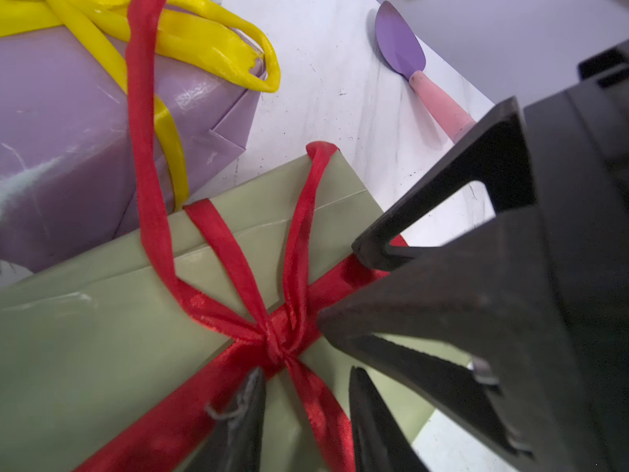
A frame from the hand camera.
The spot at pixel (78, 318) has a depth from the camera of 8.5 centimetres.
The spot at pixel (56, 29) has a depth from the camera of 10.8 centimetres.
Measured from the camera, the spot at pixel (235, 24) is 13.6 centimetres away.
